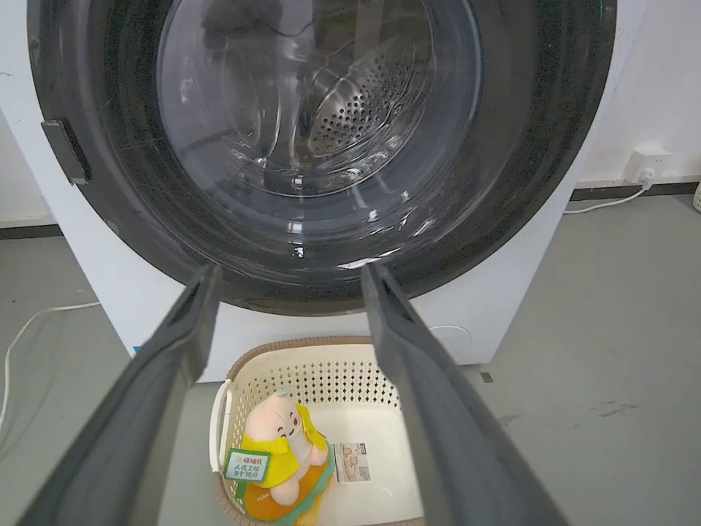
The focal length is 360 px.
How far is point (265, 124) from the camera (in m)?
0.39
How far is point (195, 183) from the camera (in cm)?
40.2
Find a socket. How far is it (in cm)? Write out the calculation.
Location: (649, 158)
Edges: (636, 183), (656, 144)
Size in the image = √((656 - 636)² + (183 - 144)²) = 44 px
Physical size ≈ 11.4 cm
Distance = focal length · physical size / size in the image = 360 · 11.4 / 44 = 93.3 cm
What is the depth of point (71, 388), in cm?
66.9
